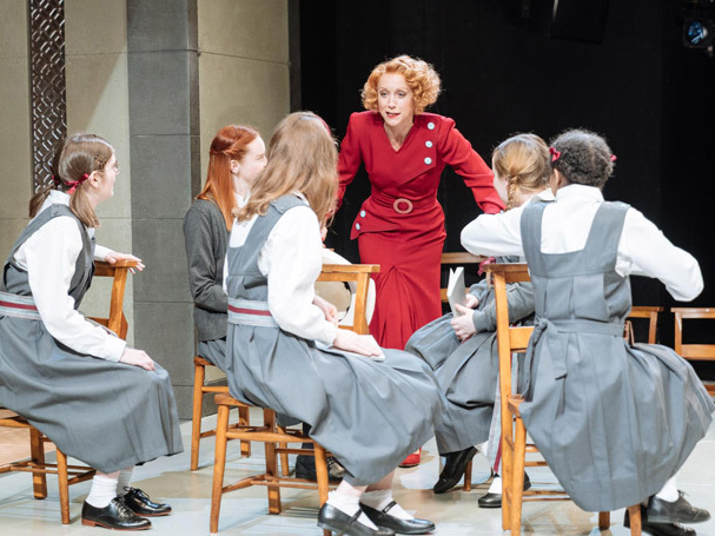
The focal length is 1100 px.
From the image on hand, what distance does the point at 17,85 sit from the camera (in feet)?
17.8

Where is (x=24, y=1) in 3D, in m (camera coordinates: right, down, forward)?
(-1.63, -1.30, 5.41)

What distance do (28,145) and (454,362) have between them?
2.85 meters

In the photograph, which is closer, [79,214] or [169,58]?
[79,214]

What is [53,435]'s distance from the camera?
129 inches

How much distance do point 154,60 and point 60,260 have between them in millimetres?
2060

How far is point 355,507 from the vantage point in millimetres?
2983

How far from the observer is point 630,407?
2.79 m

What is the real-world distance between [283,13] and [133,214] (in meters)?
1.39

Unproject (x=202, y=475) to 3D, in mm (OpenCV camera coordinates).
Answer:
(-565, 753, 4016)

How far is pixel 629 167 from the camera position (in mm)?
7242

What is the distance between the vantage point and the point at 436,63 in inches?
276

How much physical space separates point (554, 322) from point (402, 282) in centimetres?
135

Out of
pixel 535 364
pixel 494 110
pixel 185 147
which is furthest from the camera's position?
pixel 494 110

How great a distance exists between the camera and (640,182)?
7249 millimetres

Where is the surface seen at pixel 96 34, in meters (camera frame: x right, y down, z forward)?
(-1.23, -1.09, 5.19)

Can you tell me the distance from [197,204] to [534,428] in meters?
1.80

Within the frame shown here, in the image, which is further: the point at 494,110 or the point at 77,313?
the point at 494,110

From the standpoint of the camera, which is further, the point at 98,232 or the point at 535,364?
the point at 98,232

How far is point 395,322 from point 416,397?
1174 mm

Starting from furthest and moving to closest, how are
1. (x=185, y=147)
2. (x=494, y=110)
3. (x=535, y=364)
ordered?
(x=494, y=110) > (x=185, y=147) > (x=535, y=364)

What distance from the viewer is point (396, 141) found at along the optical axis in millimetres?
4182

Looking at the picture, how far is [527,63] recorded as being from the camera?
23.4 feet
